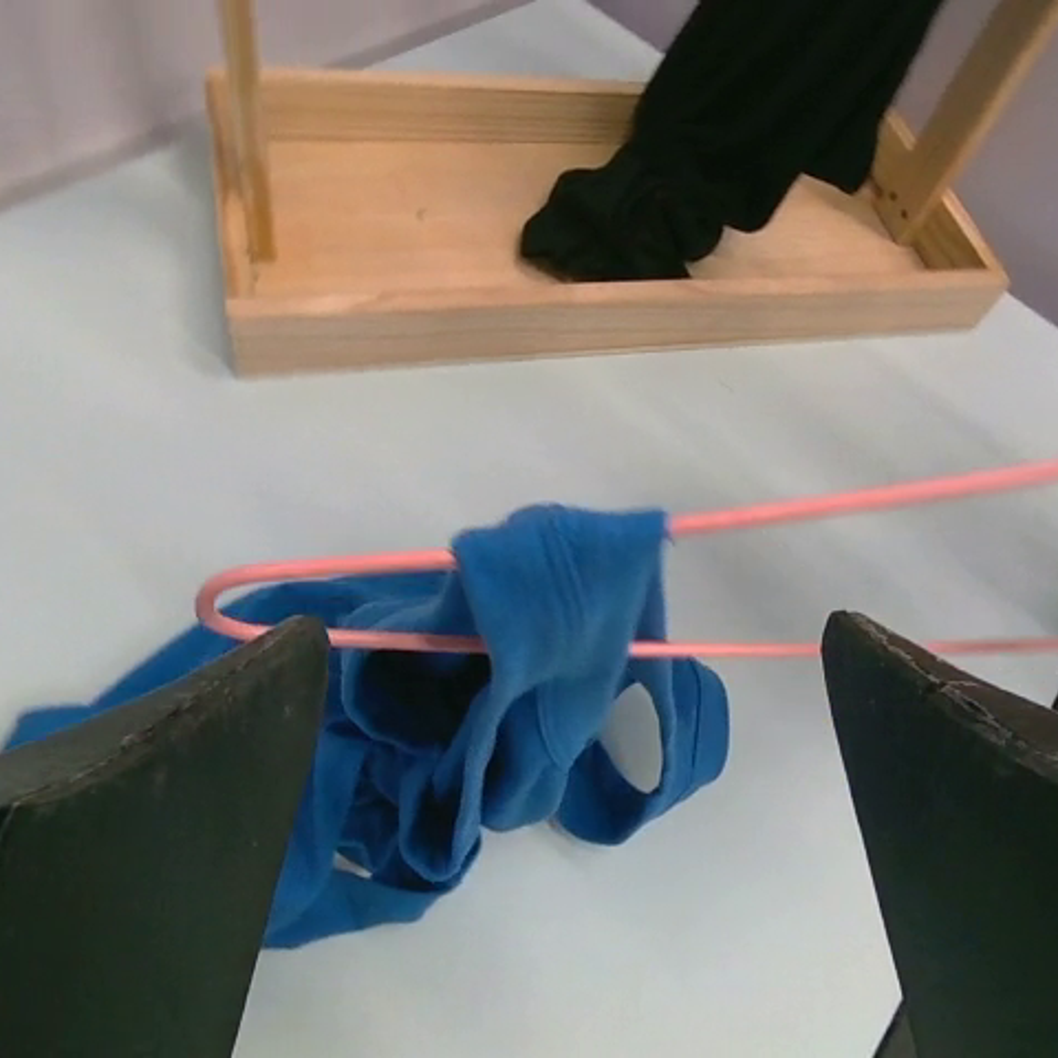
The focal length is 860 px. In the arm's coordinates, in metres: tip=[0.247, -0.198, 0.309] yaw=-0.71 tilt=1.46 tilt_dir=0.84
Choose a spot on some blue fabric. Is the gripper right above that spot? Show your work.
Blue fabric: pixel (543, 600)
Going straight down, the gripper lands at: (456, 922)
Offset right in the picture ≈ 0.001 m
Offset up in the picture ≈ 0.031 m
Picture right, in the arm's axes = (cos(yaw), sin(yaw)) = (cos(-0.71), sin(-0.71)) = (0.758, -0.652)
Picture up, in the arm's axes = (-sin(yaw), cos(yaw)) = (0.652, 0.758)
Move = offset right × picture right + offset up × picture up = 0.001 × (0.758, -0.652) + 0.031 × (0.652, 0.758) = (0.021, 0.023) m
New position = tip + move = (0.247, -0.198) + (0.021, 0.023) = (0.268, -0.175) m
Length of the move = √(0.021² + 0.023²) = 0.031 m
Lined up (within 0.02 m)? 0.031 ≥ 0.02, so no
